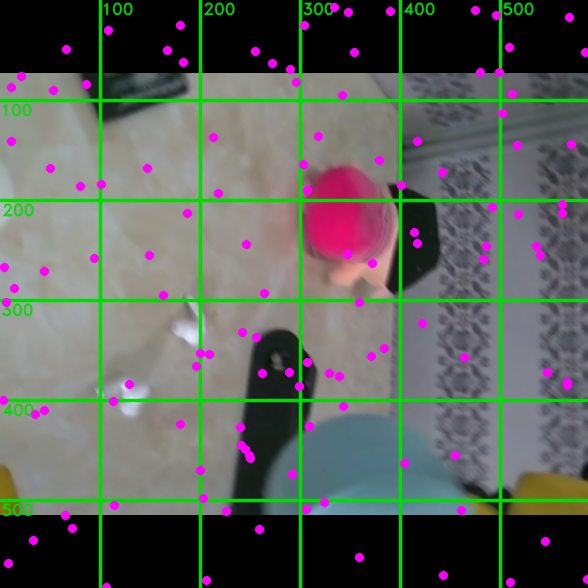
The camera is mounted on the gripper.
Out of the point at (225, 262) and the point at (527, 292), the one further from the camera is the point at (527, 292).
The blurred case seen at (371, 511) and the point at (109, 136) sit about 26.4 centimetres from each other.
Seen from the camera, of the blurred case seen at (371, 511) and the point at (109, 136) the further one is the point at (109, 136).
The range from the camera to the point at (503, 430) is 68.3 centimetres.
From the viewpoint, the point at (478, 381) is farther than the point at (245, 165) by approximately 30.8 centimetres.
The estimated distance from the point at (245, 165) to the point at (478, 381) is 48.2 centimetres.
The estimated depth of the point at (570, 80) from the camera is 64.7 centimetres.
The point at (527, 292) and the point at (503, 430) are 18.9 centimetres apart.
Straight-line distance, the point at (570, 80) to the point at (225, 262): 53.3 centimetres.
